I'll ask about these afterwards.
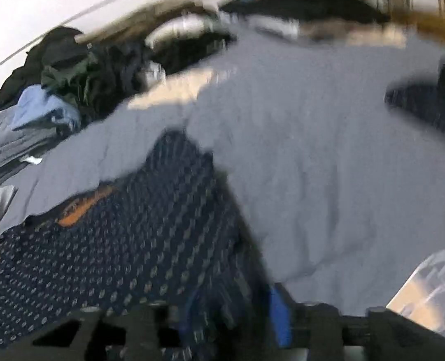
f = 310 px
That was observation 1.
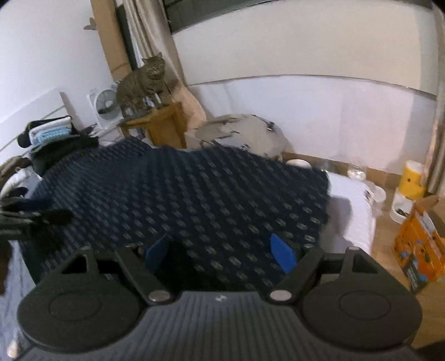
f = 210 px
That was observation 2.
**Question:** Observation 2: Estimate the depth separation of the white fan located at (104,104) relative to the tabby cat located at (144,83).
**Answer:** 352 mm

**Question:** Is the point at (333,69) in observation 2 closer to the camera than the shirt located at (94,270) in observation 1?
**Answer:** no

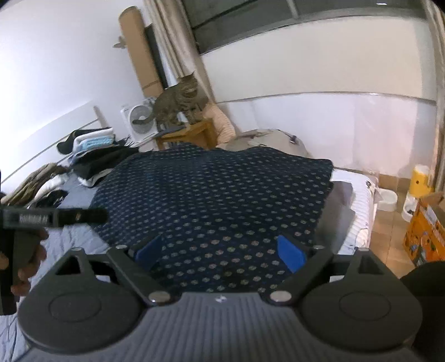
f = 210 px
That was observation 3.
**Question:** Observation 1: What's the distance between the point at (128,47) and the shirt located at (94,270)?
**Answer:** 672 mm

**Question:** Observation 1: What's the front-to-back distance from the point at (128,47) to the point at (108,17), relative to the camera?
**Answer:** 602 mm

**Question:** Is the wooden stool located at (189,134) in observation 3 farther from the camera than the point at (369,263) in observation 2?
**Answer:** yes

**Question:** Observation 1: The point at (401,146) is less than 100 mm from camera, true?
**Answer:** no

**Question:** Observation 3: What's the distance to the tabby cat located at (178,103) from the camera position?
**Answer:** 1233 mm

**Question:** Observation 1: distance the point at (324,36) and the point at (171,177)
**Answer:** 645 mm

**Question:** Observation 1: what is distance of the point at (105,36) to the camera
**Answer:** 1120 mm

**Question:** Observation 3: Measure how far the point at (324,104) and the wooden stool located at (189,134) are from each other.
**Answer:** 797 mm

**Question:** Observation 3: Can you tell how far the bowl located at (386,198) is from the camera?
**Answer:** 775 mm

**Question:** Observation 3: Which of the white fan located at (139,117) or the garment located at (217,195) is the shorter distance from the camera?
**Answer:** the garment

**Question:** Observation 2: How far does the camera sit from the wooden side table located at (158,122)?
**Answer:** 1122 mm

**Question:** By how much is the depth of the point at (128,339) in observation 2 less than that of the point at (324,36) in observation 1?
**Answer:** 687 mm

